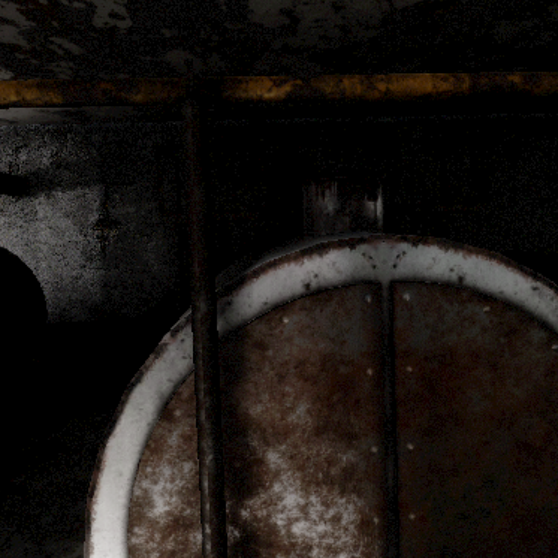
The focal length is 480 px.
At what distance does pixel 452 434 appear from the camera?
292cm

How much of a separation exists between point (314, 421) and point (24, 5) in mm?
6796

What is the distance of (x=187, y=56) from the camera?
8451 millimetres

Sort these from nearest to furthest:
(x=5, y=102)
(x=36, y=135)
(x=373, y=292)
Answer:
(x=5, y=102)
(x=373, y=292)
(x=36, y=135)

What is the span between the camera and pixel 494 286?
2.86 meters

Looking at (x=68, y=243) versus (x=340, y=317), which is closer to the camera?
(x=340, y=317)

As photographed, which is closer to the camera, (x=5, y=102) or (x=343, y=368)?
(x=5, y=102)

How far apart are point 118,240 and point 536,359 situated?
13.1 meters

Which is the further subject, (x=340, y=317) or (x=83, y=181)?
(x=83, y=181)

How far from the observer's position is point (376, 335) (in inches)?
111

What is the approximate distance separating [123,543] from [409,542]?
1.70 metres

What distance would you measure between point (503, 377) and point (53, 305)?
14.0m

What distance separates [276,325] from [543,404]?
5.58ft

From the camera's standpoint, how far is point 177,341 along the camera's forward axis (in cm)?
284

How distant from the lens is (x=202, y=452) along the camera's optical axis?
2378 mm

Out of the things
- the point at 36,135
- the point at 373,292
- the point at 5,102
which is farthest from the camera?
the point at 36,135

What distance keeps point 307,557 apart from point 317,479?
0.47m

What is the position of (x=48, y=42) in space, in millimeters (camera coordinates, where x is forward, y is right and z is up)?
(7684, -3748, 3878)

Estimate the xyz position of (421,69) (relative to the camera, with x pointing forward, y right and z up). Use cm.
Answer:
(957, 297, 437)

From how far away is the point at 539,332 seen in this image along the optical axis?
2864 millimetres

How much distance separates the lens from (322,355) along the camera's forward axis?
9.30 ft

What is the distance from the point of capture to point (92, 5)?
6396 millimetres

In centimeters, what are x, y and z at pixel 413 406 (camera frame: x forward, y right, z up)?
(289, 81, -75)
